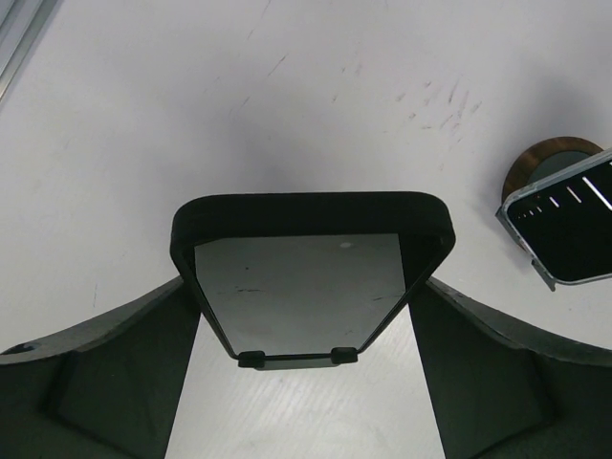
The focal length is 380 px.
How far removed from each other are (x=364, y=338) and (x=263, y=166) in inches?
5.59

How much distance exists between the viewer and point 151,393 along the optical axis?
10.2 centimetres

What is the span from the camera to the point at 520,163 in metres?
0.277

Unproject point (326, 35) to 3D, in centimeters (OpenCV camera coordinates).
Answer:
(1.3, -14.2, 26.6)

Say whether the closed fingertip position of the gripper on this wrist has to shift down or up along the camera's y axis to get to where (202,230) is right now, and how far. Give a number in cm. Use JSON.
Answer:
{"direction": "up", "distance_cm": 1.8}

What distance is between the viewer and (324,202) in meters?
0.092

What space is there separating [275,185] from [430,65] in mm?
143

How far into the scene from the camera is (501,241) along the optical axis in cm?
28.3

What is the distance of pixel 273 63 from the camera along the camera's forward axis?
0.870ft

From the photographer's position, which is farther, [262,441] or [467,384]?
[262,441]

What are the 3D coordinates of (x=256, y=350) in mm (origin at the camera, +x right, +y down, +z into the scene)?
(-28, 61, 201)

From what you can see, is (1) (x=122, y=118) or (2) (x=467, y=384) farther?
(1) (x=122, y=118)

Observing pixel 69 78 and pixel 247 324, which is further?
pixel 69 78

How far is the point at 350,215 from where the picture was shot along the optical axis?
0.091 m

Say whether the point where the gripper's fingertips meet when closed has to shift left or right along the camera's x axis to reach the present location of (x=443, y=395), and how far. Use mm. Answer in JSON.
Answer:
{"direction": "right", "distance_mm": 42}

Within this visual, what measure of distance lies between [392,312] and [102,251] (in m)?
0.214

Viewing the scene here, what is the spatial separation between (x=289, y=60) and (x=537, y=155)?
7.67 inches

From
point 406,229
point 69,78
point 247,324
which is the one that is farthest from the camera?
point 69,78

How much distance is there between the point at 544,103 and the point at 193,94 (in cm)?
25.9

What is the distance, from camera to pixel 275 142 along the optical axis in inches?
10.57

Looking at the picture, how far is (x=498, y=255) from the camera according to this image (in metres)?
0.284

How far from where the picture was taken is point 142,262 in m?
0.268

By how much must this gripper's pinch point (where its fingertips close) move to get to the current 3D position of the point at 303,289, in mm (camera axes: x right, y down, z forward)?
(0, 1, -25)

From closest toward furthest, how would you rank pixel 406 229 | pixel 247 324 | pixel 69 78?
1. pixel 406 229
2. pixel 247 324
3. pixel 69 78

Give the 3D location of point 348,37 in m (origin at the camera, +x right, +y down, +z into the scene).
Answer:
(0.029, -0.142, 0.267)

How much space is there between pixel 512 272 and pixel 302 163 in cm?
18.0

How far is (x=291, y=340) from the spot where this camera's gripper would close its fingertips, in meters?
0.052
